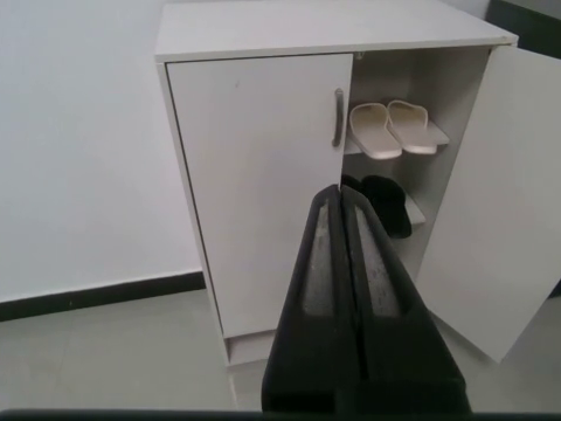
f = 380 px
Along the camera's viewing axis, the cabinet seen at 264,176 is 53.3 cm out.
From the lens, the spot at 57,165 is about 74.4 cm away.
Out of the spot at 390,197 and the spot at 227,193, closest to the camera is the spot at 227,193.
Comparing how far the spot at 131,22 and the spot at 458,352 are from the camera, the nearer is the spot at 131,22.
The estimated distance from the spot at 57,165 to the spot at 227,193 is 40.3 cm.
Measured from the camera, the closer of the spot at 542,372 and the spot at 216,311 is the spot at 216,311.
